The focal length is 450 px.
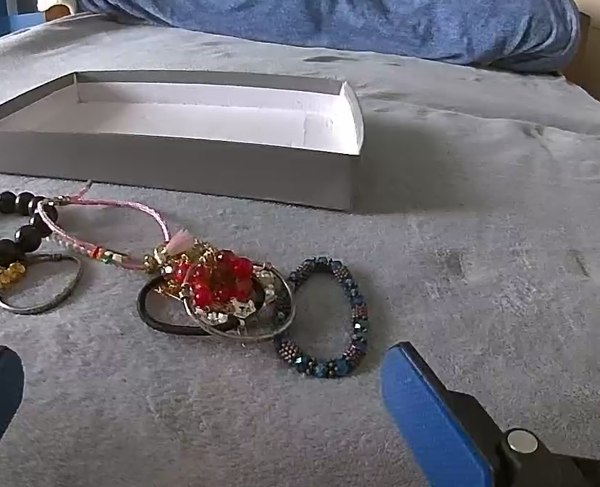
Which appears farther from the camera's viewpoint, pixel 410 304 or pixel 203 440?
pixel 410 304

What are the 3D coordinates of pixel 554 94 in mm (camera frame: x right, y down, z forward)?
(522, -279, 748)

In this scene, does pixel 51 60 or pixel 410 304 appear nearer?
pixel 410 304

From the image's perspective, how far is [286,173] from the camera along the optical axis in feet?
0.854

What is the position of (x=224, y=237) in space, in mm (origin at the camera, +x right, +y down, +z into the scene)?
(-40, -3, 237)

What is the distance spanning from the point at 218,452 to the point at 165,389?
0.107 ft

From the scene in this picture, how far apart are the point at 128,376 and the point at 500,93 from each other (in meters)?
0.724

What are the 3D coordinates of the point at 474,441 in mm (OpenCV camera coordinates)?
(35, 37, 75)

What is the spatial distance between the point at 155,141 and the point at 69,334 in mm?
136

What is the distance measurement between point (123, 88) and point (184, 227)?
0.260m

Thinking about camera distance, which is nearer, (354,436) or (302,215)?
(354,436)

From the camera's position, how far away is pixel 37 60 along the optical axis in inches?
23.79

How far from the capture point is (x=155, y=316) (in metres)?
0.180

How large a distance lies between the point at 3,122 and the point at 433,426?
38.1cm

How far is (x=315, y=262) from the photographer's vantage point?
22.1cm

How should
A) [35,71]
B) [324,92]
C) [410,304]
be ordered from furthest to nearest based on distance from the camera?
[35,71] → [324,92] → [410,304]

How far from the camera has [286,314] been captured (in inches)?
7.43

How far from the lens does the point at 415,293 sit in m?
0.215

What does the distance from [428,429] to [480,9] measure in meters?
1.031

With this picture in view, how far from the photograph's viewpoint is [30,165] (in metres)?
0.267

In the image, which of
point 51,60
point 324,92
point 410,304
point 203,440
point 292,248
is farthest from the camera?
point 51,60

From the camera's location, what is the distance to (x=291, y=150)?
252 millimetres

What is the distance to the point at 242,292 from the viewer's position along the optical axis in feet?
0.608
